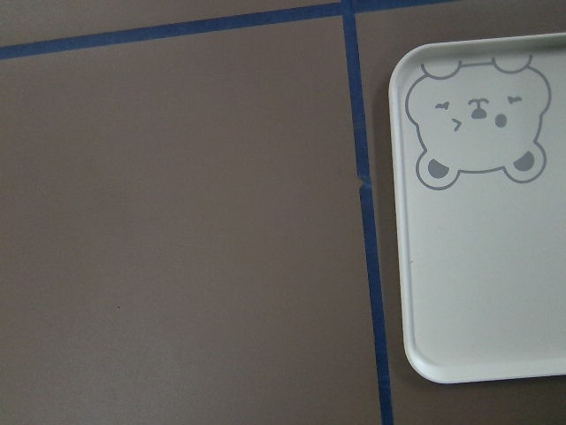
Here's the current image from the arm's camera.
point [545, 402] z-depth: 34.1 cm
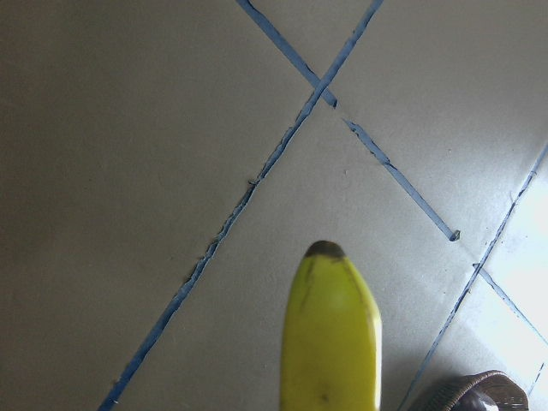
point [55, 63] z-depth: 25.9 cm
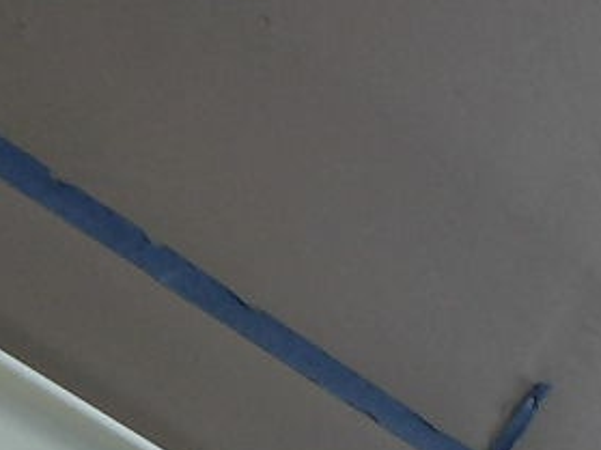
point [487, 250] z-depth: 33.3 cm
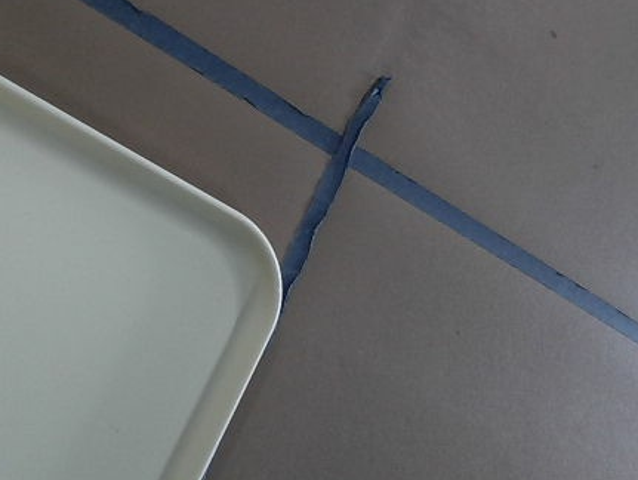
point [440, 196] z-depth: 31.7 cm
